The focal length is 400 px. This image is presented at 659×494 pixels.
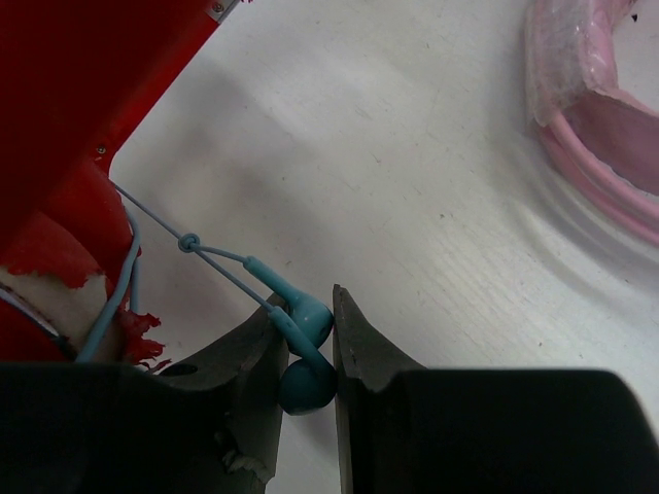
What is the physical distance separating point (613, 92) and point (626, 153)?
22 millimetres

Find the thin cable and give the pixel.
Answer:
[189, 243]

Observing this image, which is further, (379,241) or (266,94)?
(266,94)

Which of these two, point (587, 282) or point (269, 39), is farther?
point (269, 39)

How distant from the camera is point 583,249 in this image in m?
0.162

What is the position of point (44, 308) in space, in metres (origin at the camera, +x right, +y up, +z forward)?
(-0.048, -0.009, 0.067)

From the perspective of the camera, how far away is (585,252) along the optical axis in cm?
16.1

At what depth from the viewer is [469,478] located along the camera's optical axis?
2.9 centimetres

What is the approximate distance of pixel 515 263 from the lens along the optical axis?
0.167 m

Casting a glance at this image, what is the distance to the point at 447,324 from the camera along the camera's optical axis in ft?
0.554

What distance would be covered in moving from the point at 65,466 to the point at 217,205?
7.03 inches

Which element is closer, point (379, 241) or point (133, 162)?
point (379, 241)

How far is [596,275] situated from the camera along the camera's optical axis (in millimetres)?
159

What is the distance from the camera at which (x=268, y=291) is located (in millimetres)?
187

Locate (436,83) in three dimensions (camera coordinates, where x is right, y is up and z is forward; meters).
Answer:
(0.049, 0.078, 0.185)

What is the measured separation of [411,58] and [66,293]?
0.177 meters

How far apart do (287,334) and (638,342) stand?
0.450 ft

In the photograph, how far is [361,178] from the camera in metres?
0.186
